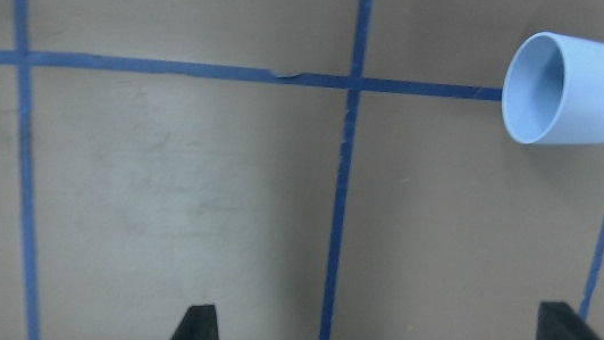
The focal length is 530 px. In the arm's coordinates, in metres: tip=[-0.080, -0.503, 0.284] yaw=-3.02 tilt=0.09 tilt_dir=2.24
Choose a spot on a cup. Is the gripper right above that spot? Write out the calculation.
Cup: pixel (572, 90)
Going straight down, the gripper lands at: (343, 138)
Offset right in the picture ≈ 0.148 m
Offset up in the picture ≈ 0.041 m
Picture right, in the arm's axes = (cos(yaw), sin(yaw)) = (cos(-3.02), sin(-3.02)) = (-0.993, -0.121)
Picture up, in the arm's axes = (-sin(yaw), cos(yaw)) = (0.121, -0.993)
Move = offset right × picture right + offset up × picture up = 0.148 × (-0.993, -0.121) + 0.041 × (0.121, -0.993) = (-0.142, -0.059) m
Goal = tip + move = (-0.080, -0.503) + (-0.142, -0.059) = (-0.222, -0.562) m
Length of the move = √((-0.142)² + (-0.059)²) = 0.154 m
Lined up (within 0.02 m)? 0.154 ≥ 0.02, so no
